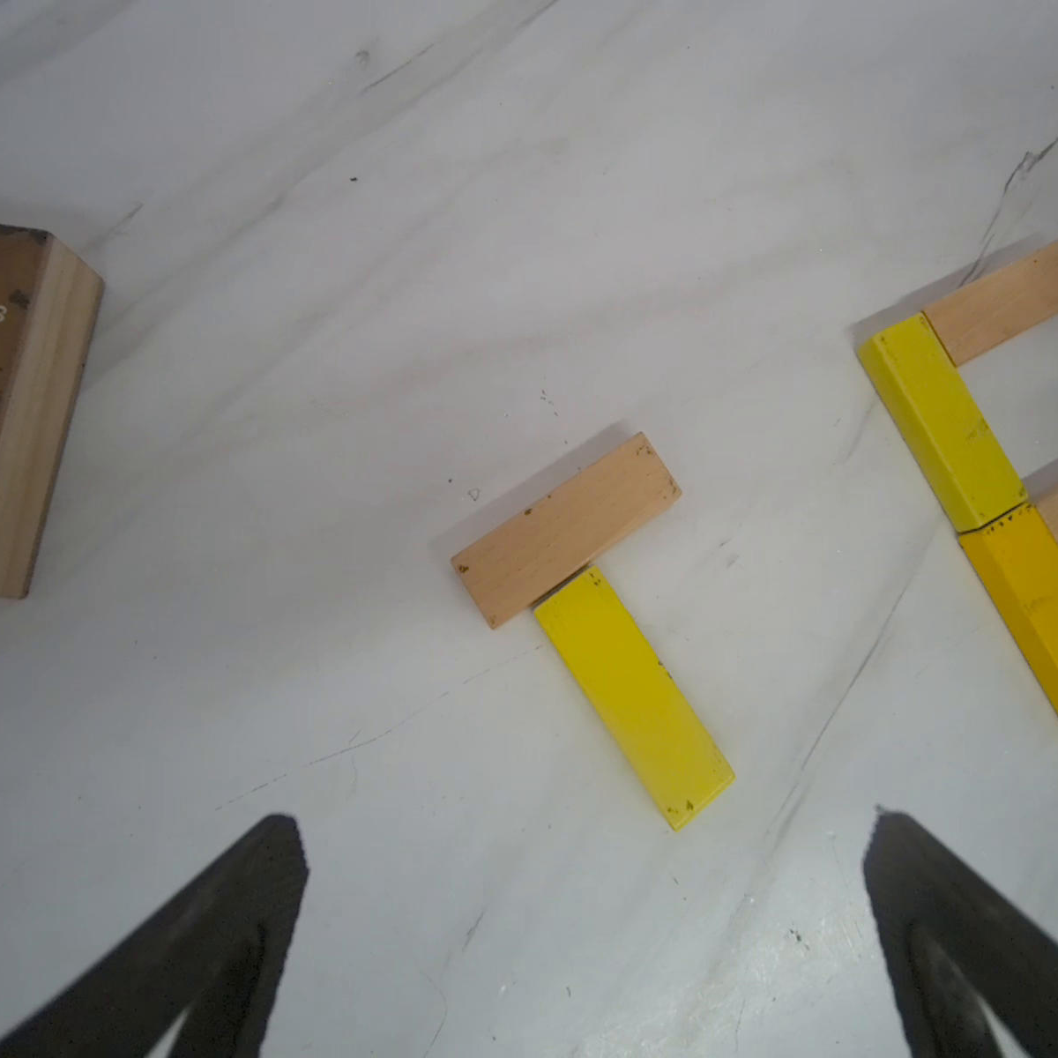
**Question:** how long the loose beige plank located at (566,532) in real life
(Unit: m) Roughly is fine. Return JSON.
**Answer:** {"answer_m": 0.09}

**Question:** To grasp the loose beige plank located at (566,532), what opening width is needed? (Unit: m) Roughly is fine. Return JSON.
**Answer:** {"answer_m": 0.03}

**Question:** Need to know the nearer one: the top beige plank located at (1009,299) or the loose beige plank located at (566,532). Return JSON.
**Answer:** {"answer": "loose beige plank"}

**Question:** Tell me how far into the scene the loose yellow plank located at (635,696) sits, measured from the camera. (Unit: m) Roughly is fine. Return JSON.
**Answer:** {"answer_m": 0.22}

